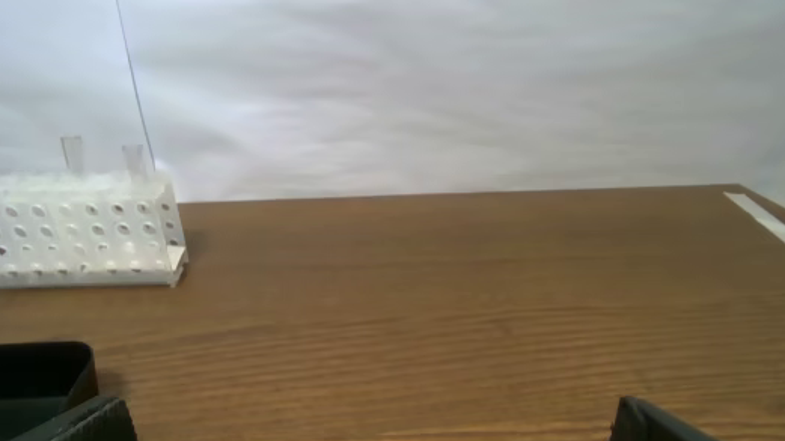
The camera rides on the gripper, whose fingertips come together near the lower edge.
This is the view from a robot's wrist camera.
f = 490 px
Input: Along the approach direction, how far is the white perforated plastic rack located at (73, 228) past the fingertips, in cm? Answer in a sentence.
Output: To be level with the white perforated plastic rack located at (73, 228), the gripper must still advance 28.9cm.
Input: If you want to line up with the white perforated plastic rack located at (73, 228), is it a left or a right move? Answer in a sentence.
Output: In this image, the white perforated plastic rack located at (73, 228) sits on the gripper's left.
